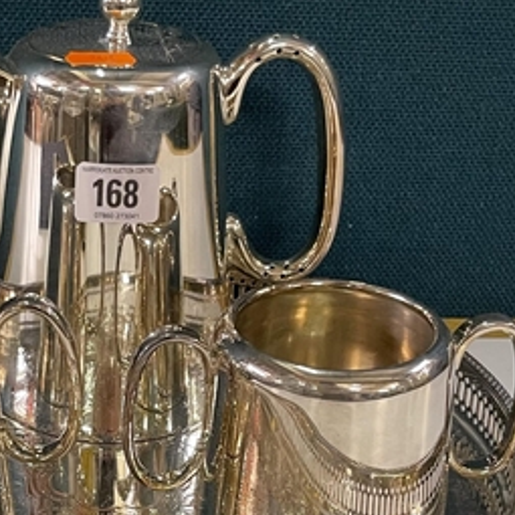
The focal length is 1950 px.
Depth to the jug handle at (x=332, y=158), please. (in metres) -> 0.869 m
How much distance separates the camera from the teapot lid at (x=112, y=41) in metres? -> 0.794 m
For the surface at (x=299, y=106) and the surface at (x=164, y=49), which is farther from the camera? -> The surface at (x=299, y=106)
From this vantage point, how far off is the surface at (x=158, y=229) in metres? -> 0.802 m
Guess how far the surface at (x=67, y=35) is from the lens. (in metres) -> 0.806 m
